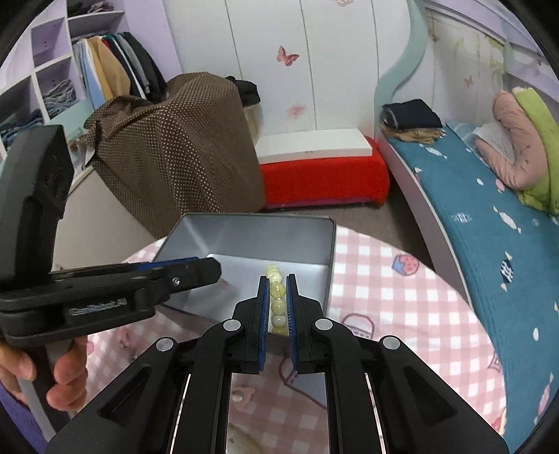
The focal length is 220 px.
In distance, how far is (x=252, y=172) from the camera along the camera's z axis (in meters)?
1.001

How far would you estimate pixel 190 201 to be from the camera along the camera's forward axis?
0.691m

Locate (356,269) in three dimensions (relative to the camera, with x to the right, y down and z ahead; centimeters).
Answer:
(8.1, 3.7, 20.0)

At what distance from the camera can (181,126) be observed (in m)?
0.543

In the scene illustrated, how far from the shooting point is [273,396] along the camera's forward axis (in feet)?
0.442

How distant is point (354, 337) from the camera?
71 millimetres

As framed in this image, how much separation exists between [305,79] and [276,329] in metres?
1.324

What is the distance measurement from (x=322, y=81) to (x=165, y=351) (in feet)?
4.492

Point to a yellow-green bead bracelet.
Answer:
(276, 304)

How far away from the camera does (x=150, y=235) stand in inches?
38.45

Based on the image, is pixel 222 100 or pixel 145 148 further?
pixel 222 100

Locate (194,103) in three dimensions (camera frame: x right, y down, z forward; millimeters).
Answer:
(-265, -427, 590)

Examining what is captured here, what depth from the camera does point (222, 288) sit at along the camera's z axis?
8.36 inches

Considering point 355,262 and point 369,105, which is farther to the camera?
point 369,105

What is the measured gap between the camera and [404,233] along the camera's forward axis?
1.071 meters

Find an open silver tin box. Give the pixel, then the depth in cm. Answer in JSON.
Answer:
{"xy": [244, 234], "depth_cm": 19.9}

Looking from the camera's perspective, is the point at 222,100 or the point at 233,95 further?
the point at 233,95

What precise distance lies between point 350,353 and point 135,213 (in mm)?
1039

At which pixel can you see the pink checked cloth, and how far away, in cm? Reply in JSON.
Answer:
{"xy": [401, 314], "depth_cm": 15.8}

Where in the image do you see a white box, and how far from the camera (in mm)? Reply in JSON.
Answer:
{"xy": [314, 143], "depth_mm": 1114}

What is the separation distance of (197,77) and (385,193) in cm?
115.1

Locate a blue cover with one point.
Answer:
(489,217)
